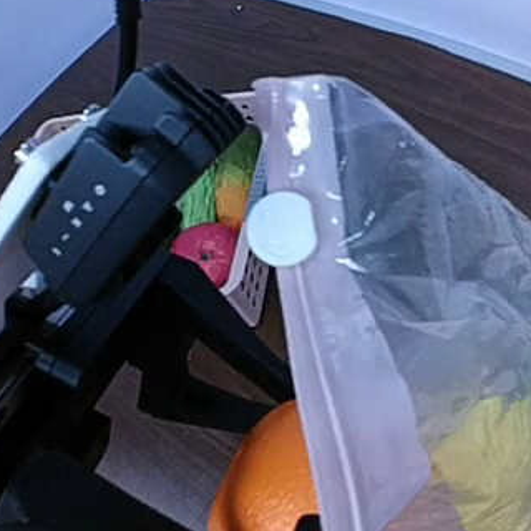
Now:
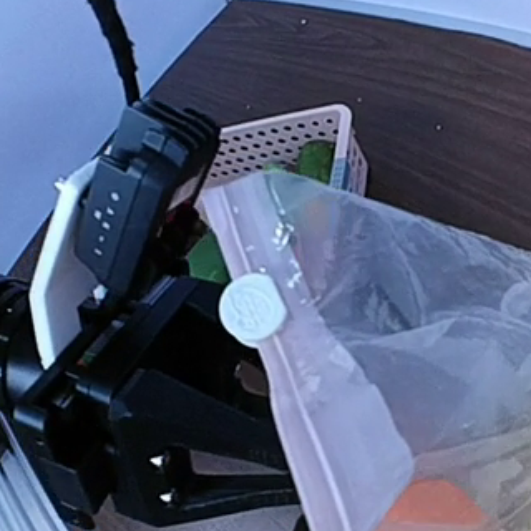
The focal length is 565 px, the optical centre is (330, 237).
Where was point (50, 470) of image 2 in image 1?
moved
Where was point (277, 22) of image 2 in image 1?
[212, 5]
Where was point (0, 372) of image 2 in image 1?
moved
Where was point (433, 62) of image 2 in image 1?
[365, 60]
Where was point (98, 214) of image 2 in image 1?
moved
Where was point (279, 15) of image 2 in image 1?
out of view
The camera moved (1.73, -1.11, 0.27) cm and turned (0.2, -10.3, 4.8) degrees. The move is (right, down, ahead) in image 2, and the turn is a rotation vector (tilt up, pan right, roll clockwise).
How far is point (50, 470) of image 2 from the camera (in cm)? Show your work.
Same point in image 1: it moved, so can't triangulate
Depth ≈ 15.0 cm
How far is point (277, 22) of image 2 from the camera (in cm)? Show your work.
Same point in image 1: (212, 5)
Lens distortion: too large to triangulate
Depth ≈ 77.6 cm
